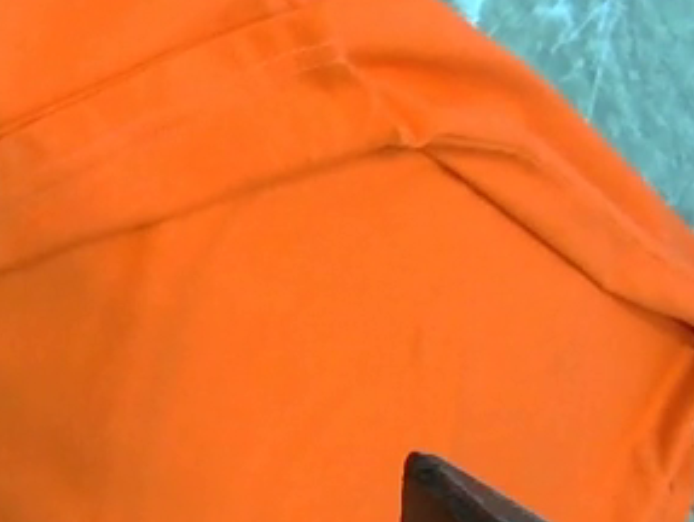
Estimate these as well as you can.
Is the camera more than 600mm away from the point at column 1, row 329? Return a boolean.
false
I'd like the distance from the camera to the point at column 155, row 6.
The depth is 27.6cm.
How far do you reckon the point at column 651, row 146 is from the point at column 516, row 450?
That's roughly 21.0cm.
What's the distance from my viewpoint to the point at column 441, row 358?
I'd estimate 40.9cm.
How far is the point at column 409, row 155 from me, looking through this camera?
Close to 39.1cm.
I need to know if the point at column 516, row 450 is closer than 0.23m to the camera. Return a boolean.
false
